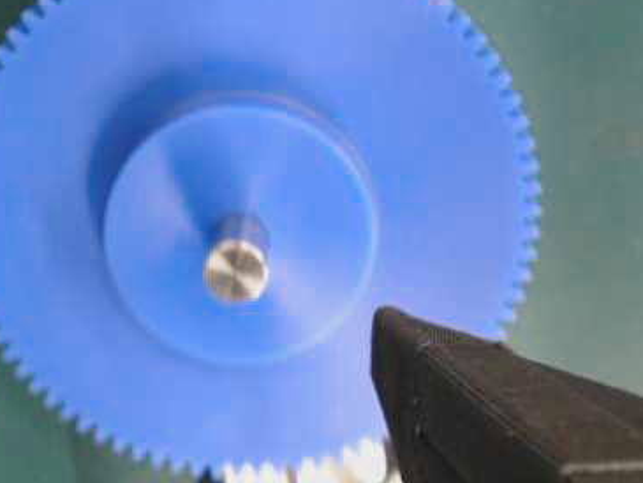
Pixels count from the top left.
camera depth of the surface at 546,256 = 28.8 cm.
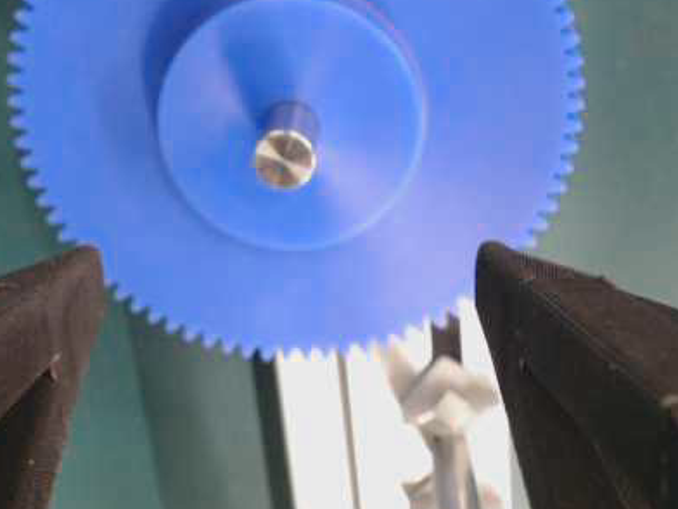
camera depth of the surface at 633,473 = 10.4 cm.
